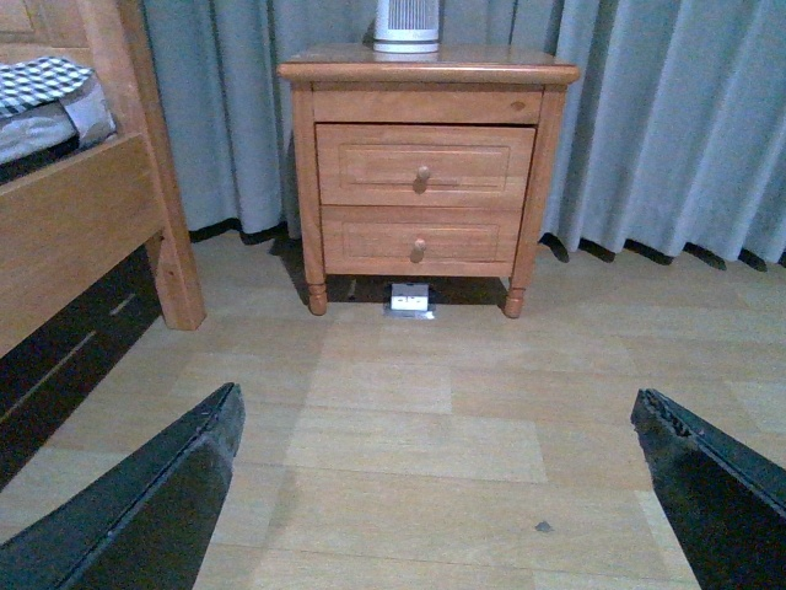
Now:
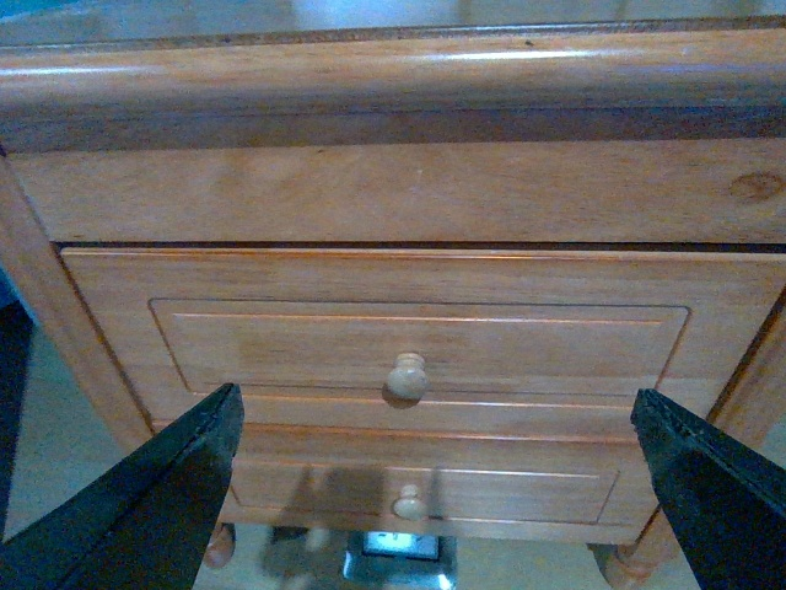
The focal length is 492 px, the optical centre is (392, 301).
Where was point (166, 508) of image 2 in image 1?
on the gripper
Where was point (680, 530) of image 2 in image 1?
on the gripper
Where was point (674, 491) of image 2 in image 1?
on the gripper
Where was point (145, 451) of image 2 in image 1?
on the gripper
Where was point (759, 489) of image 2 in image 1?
on the gripper
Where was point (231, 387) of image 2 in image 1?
on the gripper
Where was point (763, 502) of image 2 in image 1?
on the gripper
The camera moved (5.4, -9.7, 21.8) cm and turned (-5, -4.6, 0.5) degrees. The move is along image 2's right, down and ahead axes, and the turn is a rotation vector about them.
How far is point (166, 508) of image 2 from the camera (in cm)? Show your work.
Same point in image 1: it moves with the camera, so can't triangulate
Depth by eye ≈ 7.4 cm
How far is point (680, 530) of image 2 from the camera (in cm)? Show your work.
Same point in image 1: it moves with the camera, so can't triangulate
Depth by eye ≈ 8.7 cm
